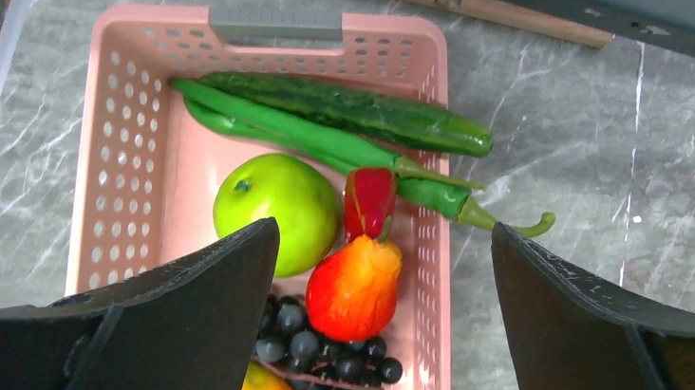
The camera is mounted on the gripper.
Fingertips: closer than 40 centimeters to the pink basket at 99,170? Reply YES or NO.
YES

Sideways, where's the dark grapes at 314,344 compared to the fingertips? (Unit: centimetres)
left 4.9 centimeters

Please report the distance between the fingertips and the red-orange fruit at 354,286. (Unit: centimetres)
10.4 centimeters

Which of the red chili at 370,200 and the long green pods at 314,137 sits nearer to my fingertips?
the red chili

